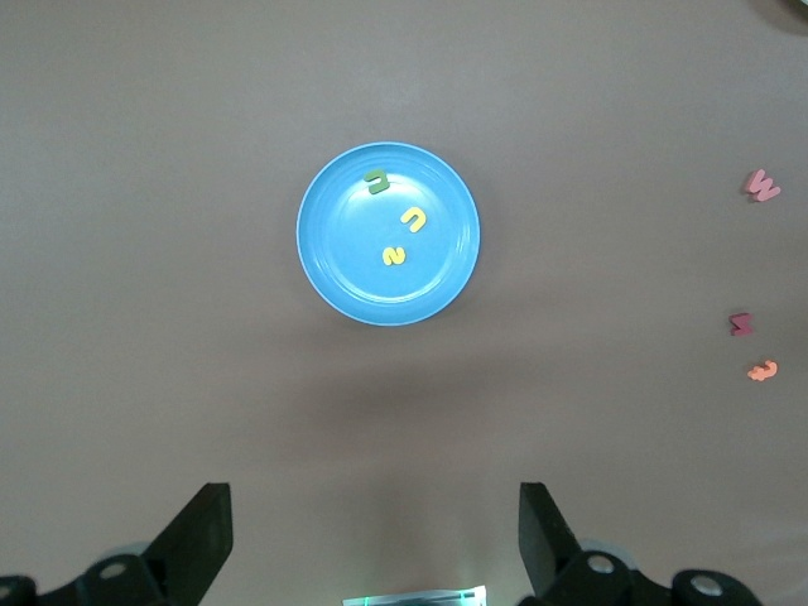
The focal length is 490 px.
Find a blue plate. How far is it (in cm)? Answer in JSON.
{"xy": [388, 268], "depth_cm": 55.2}
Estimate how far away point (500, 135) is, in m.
0.53
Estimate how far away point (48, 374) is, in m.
0.59
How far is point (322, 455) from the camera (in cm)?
61.2
